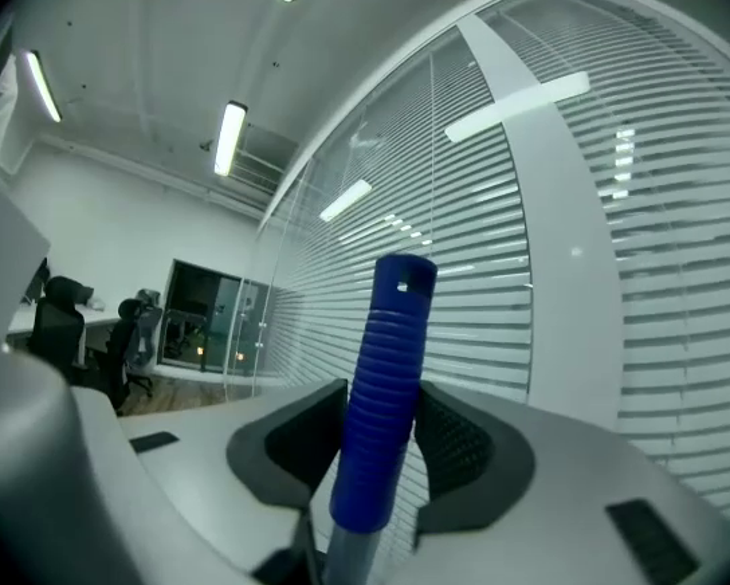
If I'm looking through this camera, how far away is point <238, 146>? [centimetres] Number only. 256.7
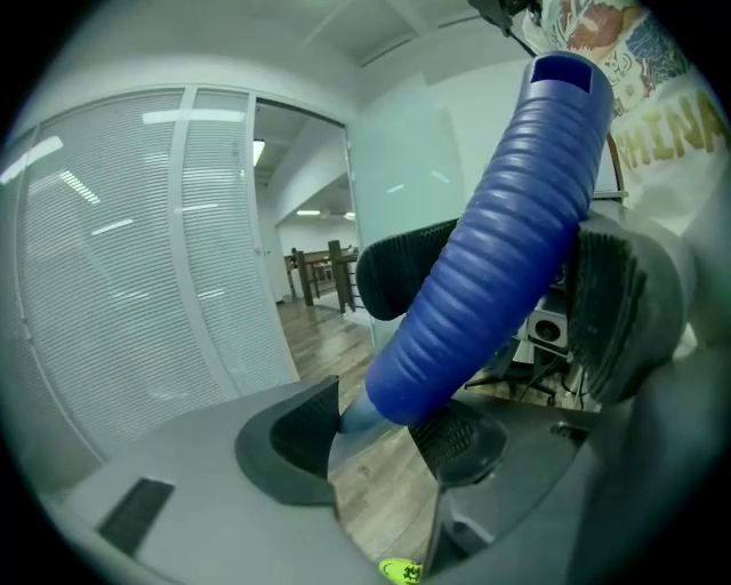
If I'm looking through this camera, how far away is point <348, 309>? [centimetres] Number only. 321.6
